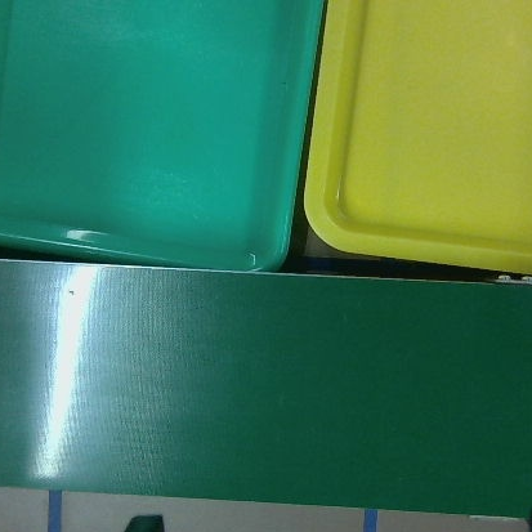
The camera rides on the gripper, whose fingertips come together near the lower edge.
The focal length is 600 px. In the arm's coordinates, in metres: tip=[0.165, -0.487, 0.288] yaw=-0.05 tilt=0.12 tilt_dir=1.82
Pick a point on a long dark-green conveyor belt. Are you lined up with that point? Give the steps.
Long dark-green conveyor belt: at (415, 396)
Spot straight below the gripper: (331, 399)
Offset right in the image ≈ 0.052 m
Offset up in the image ≈ 0.002 m
Image right, in the arm's axes = (cos(yaw), sin(yaw)) = (cos(-0.05), sin(-0.05)) = (0.999, -0.050)
Image up, in the arm's axes = (-sin(yaw), cos(yaw)) = (0.050, 0.999)
Move = offset right · image right + offset up · image up = 0.052 · (0.999, -0.050) + 0.002 · (0.050, 0.999) = (0.052, -0.001) m
New position = tip + move = (0.165, -0.487) + (0.052, -0.001) = (0.217, -0.488) m
Distance to move = √(0.052² + (-0.001)²) = 0.052 m
Lined up (within 0.02 m)? 0.052 ≥ 0.02, so no
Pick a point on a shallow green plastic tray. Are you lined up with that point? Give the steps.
Shallow green plastic tray: at (125, 132)
Spot straight below the gripper: (331, 399)
Offset right in the image ≈ -0.147 m
Offset up in the image ≈ 0.193 m
Image right, in the arm's axes = (cos(yaw), sin(yaw)) = (cos(-0.05), sin(-0.05)) = (0.999, -0.050)
Image up, in the arm's axes = (-sin(yaw), cos(yaw)) = (0.050, 0.999)
Move = offset right · image right + offset up · image up = -0.147 · (0.999, -0.050) + 0.193 · (0.050, 0.999) = (-0.137, 0.200) m
New position = tip + move = (0.165, -0.487) + (-0.137, 0.200) = (0.028, -0.287) m
Distance to move = √((-0.137)² + 0.200²) = 0.242 m
Lined up (within 0.02 m)? 0.242 ≥ 0.02, so no
